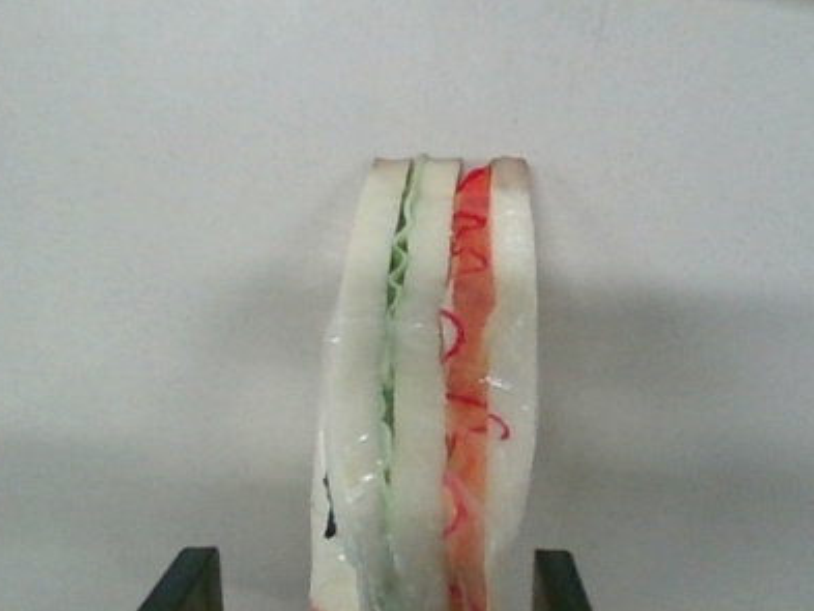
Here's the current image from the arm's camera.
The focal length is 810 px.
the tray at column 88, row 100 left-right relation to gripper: left
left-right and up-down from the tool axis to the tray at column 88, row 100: left 91 mm and up 105 mm
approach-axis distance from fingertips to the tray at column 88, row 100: 90 mm
